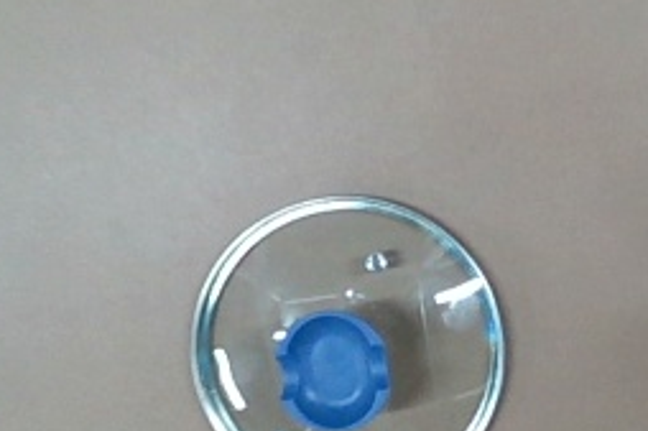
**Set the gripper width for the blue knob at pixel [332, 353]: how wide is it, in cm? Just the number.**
5.4

